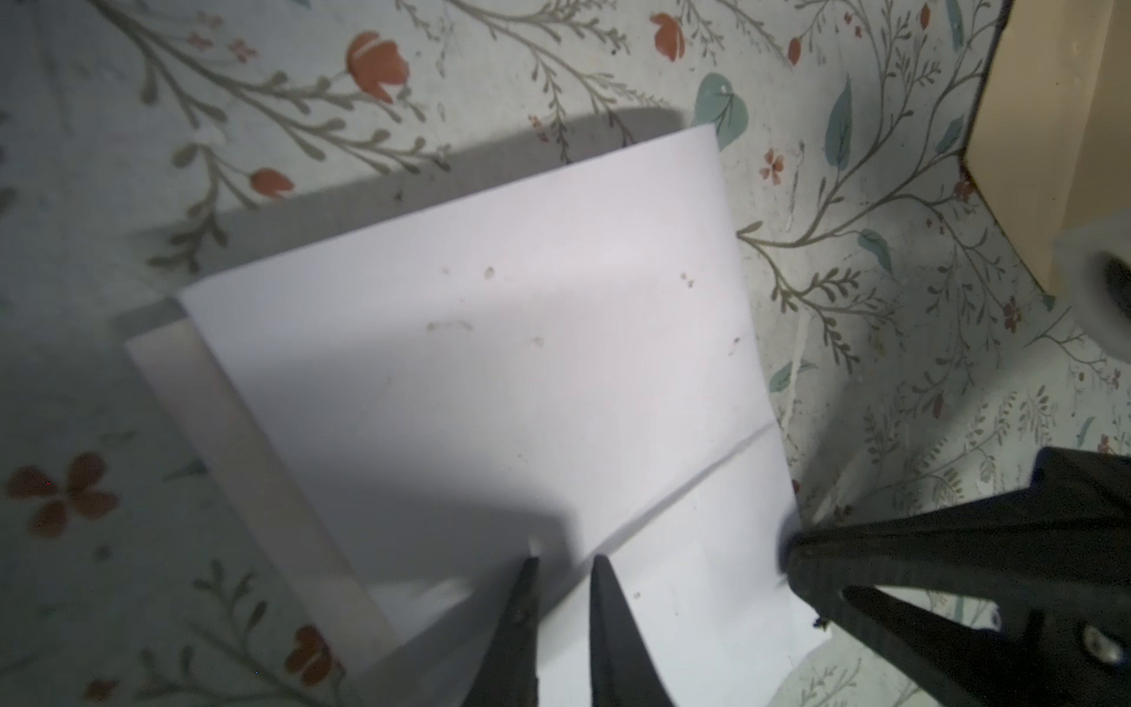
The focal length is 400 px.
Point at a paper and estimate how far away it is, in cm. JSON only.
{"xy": [492, 369], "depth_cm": 9.0}
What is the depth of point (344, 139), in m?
0.078
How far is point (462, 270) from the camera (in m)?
0.086
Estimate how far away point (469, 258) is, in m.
0.087
